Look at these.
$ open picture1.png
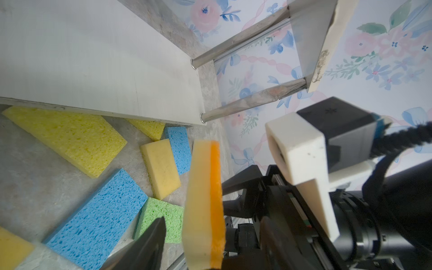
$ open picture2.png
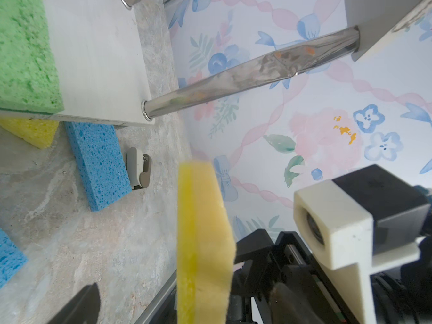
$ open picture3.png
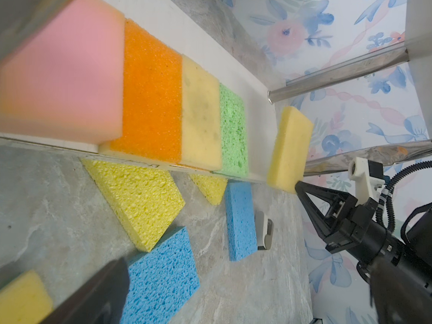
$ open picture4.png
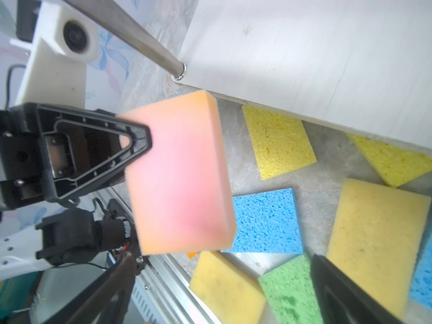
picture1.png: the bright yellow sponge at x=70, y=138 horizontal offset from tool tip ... left: 7.8 inches
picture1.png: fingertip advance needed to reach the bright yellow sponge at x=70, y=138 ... 4.9 inches
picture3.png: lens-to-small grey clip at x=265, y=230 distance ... 19.5 inches
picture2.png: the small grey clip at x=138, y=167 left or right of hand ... left
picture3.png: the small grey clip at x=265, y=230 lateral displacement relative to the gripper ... right: 1.2 inches
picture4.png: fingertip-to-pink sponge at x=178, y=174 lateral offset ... left: 1.3 inches
